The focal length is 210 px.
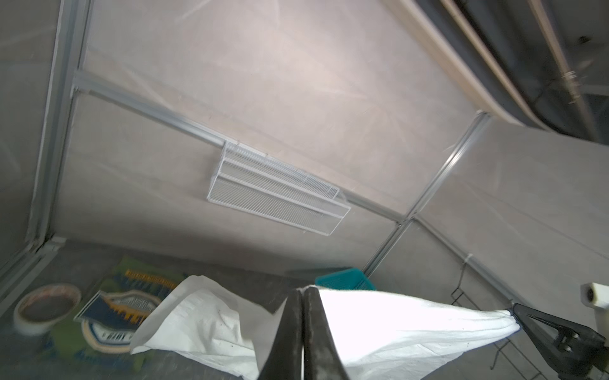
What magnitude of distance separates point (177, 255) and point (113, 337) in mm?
307

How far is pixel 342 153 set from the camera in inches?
29.24

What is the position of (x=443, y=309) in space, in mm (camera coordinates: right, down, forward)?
(119, 101, 181)

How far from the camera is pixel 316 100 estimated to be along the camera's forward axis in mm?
639

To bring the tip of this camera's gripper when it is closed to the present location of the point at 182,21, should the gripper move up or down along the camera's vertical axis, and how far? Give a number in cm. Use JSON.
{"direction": "up", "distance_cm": 38.7}

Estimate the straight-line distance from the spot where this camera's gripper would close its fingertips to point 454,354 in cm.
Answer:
21.7

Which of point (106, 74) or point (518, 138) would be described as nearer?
point (106, 74)

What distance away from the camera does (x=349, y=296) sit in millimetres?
156

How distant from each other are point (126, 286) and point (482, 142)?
4.135ft

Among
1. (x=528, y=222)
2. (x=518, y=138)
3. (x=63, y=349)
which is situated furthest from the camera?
(x=518, y=138)

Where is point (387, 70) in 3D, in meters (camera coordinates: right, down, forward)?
(0.263, -0.325, 0.665)

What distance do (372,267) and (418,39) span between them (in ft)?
2.973

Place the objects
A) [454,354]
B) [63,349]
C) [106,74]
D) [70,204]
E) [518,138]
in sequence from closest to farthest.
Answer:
[454,354]
[63,349]
[106,74]
[70,204]
[518,138]

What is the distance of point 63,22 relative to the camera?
0.406m

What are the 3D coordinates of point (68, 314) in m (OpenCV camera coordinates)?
(-0.476, 0.252, 0.433)

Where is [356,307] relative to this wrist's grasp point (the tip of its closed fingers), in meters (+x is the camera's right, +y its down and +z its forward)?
(0.040, 0.036, 0.064)

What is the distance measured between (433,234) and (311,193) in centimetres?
56.6

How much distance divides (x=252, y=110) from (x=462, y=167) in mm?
863

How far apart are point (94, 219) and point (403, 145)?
1.027 metres

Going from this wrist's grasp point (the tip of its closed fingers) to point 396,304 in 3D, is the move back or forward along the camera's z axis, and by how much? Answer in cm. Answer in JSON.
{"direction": "forward", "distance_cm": 7.4}

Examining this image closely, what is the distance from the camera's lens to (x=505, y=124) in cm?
80.3

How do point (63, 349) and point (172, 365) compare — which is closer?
point (63, 349)

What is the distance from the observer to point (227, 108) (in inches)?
22.75

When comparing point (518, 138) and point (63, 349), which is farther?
point (518, 138)

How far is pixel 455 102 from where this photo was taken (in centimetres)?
79.8

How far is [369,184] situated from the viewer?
844 mm

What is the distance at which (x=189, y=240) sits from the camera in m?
0.729
